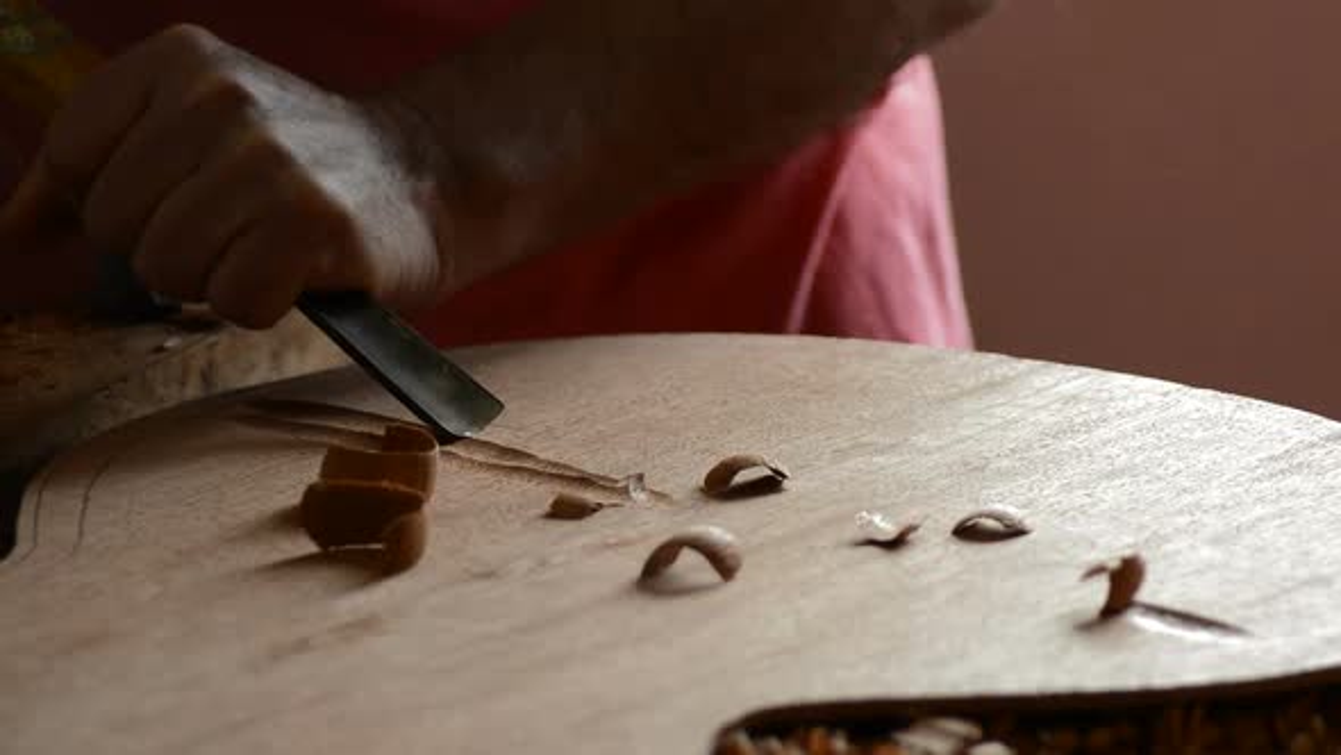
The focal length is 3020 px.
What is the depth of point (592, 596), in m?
0.786
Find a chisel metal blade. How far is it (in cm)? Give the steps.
Pixel: (403, 362)
Edge pixels: (305, 294), (485, 426)
Size in the image = √((485 − 305)² + (426 − 294)²) = 223 px
True size ≈ 7.1 cm
Distance = focal length × true size ÷ size in the image = 3020 × 7.1 ÷ 223 = 96.2 cm
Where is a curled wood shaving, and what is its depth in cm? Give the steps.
Pixel: (376, 496)
Edge pixels: (317, 544), (437, 444)
Size in the image = √((437 − 317)² + (544 − 444)²) = 156 px
True size ≈ 4.3 cm
Distance = focal length × true size ÷ size in the image = 3020 × 4.3 ÷ 156 = 83.2 cm
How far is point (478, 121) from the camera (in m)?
1.071
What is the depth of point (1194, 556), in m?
0.797
